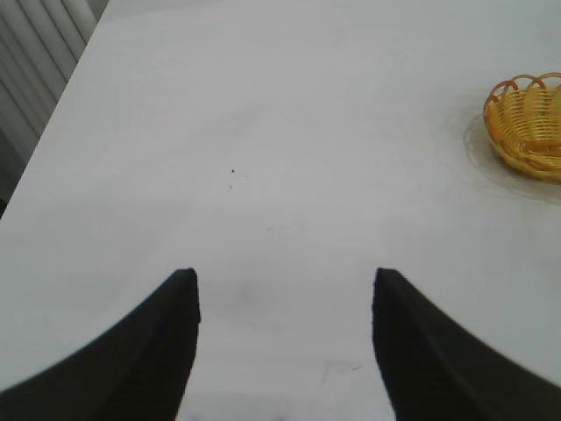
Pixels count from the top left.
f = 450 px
Which is at less depth: point (x=41, y=177) or point (x=141, y=90)? Between point (x=41, y=177) and point (x=141, y=90), the one that comes first in depth is point (x=41, y=177).
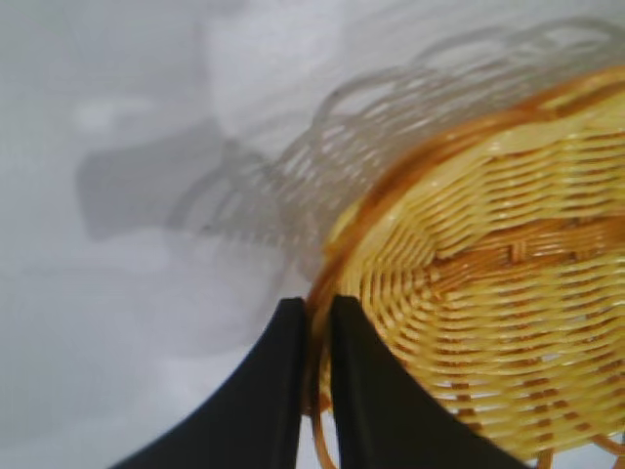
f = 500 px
Which is at less depth: point (x=412, y=178) or point (x=480, y=377)? Between point (x=412, y=178) and point (x=480, y=377), the one that comes first in depth is point (x=412, y=178).
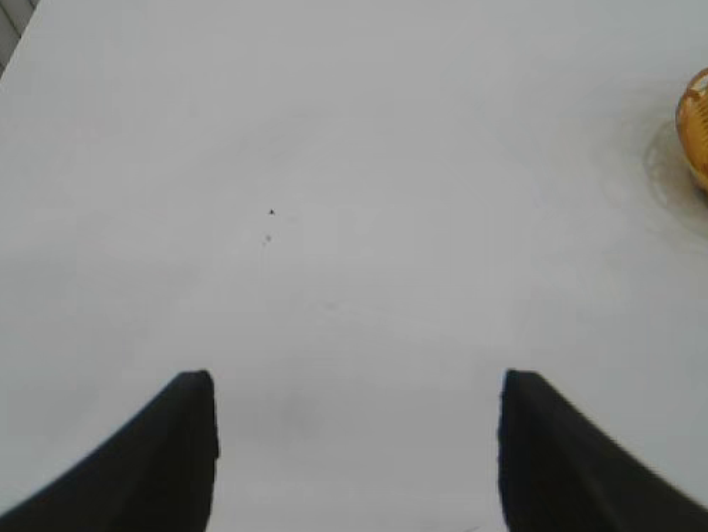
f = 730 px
Which is at less depth: point (x=126, y=457) or point (x=687, y=324)? Between point (x=126, y=457) and point (x=687, y=324), the one that comes first in depth is point (x=126, y=457).
